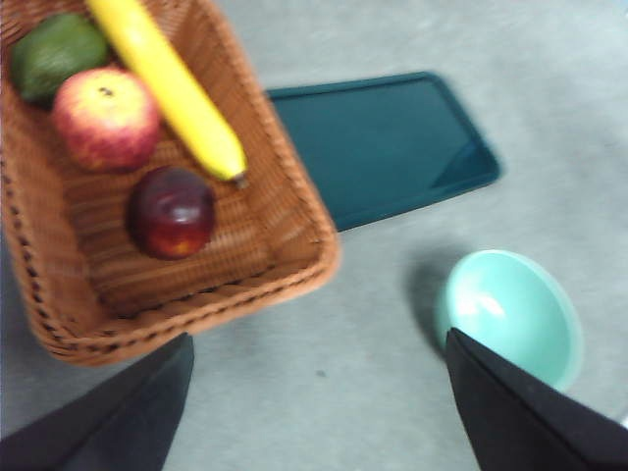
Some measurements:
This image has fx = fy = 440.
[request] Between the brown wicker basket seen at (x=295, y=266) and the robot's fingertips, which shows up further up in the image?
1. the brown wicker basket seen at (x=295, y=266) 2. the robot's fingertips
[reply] 1
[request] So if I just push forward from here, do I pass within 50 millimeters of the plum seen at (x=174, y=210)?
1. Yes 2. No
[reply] 2
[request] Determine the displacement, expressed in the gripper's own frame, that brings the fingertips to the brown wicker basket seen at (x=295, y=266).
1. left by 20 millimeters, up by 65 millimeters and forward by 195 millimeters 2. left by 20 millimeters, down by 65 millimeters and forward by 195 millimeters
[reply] 2
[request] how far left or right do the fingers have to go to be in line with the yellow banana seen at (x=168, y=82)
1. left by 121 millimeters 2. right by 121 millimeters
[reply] 1
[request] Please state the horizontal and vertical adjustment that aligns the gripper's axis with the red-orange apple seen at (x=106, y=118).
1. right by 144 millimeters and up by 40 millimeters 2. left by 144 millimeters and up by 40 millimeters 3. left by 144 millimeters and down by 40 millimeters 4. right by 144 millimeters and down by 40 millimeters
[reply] 2
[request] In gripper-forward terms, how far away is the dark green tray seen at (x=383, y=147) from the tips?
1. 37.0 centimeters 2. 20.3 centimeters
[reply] 1
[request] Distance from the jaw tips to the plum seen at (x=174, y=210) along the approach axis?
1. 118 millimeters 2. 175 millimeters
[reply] 2
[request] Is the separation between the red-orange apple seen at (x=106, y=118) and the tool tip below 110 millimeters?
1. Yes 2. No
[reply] 2
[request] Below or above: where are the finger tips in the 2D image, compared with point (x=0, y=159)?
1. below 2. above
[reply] 1
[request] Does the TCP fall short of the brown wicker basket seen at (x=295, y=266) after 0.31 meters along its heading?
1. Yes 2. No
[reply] 2
